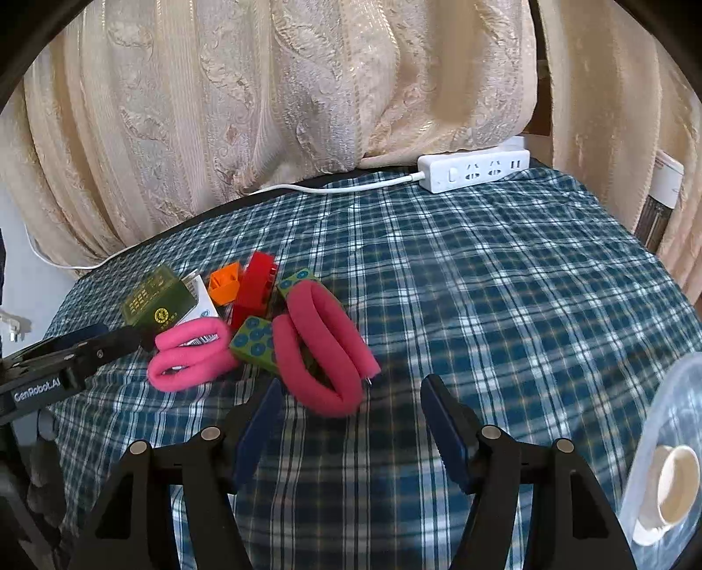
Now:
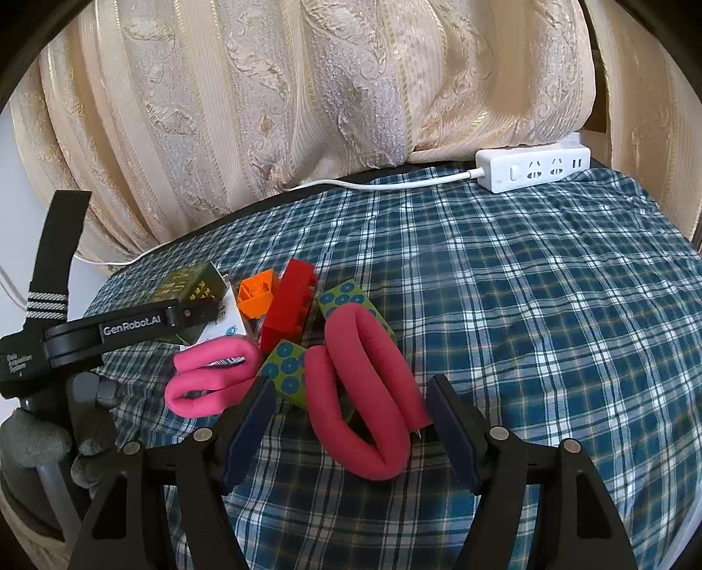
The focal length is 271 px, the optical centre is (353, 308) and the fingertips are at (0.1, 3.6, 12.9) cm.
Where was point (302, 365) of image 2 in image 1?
[268, 332]
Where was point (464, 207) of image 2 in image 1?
[405, 206]
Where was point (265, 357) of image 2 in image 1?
[235, 331]
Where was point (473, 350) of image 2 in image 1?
[407, 317]
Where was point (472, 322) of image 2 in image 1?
[406, 297]
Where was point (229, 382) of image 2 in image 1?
[205, 356]
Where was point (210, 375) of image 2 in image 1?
[188, 351]
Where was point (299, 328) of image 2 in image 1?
[264, 306]
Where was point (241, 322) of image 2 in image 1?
[213, 307]
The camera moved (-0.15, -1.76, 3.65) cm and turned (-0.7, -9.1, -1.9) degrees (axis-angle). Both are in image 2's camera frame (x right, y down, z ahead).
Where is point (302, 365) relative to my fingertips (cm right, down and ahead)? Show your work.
Same point in image 1: (268, 332)
Lens distortion: small
With the camera's turn undone = (268, 332) rotated by (0.7, 9.1, 1.9) degrees = (313, 326)
Disparity in y = 326 - 365 = -39 px
Pixels from centre = 326 - 308 = 18 px
Depth = (focal length · move down - pixels from centre · move ahead) / disparity = (271 · (-1.76) - 18 · 3.65) / (-39) = (-476.96 - 65.7) / (-39) = -542.66 / (-39) = 13.9 cm
Right of the camera = (x - centre x) · depth / focal length = (302 - 353) · 13.9 / 271 = -2.6 cm
Down from the camera = (y - centre y) · depth / focal length = (365 - 308) · 13.9 / 271 = 2.9 cm
Offset = (right, down, depth) - fingertips = (-2.6, 2.9, 13.9) - (0.1, 3.6, 12.9) = (-2.7, -0.7, 1.0) cm
If I closed now, would that point be between the fingertips? maybe
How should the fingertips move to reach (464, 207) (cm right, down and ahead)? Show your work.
Same point in image 1: (405, 206)
Lens distortion: too large to triangulate
Depth by eye ≈ 24.0 cm
Right of the camera ≈ 11.1 cm
Down from the camera ≈ -10.1 cm
Offset = (right, down, depth) - fingertips = (11.1, -10.1, 24.0) - (0.1, 3.6, 12.9) = (11.0, -13.7, 11.1) cm
If I closed now, would that point be between the fingertips? no
